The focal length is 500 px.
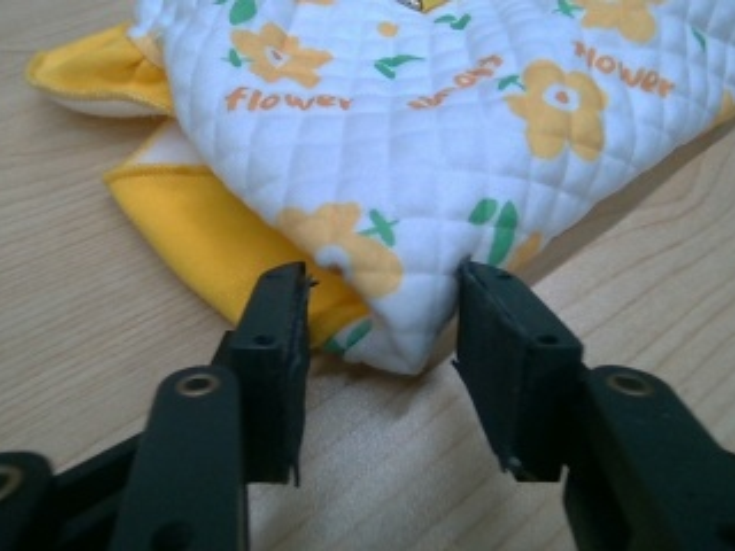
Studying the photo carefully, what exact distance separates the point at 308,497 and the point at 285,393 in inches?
1.62

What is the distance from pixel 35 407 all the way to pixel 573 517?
11.0 cm

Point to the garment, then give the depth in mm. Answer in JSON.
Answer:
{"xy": [444, 127], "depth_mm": 102}

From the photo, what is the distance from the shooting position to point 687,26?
153 mm

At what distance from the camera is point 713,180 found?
0.156 meters

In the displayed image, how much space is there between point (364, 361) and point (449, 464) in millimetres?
28

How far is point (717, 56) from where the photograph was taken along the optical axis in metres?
0.156

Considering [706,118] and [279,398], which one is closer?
[279,398]

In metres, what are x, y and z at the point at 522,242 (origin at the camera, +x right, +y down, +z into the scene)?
(0.031, -0.007, 0.103)

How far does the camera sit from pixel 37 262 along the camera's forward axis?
0.419 ft

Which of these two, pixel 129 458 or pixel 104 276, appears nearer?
pixel 129 458

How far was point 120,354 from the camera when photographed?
11.5cm

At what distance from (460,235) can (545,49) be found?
7.4 cm

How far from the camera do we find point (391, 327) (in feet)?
0.298

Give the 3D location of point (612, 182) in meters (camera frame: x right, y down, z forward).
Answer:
(0.064, -0.025, 0.135)

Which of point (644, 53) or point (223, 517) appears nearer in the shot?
point (223, 517)

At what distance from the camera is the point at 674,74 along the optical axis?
0.145 meters

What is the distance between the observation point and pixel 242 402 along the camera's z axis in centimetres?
7.1
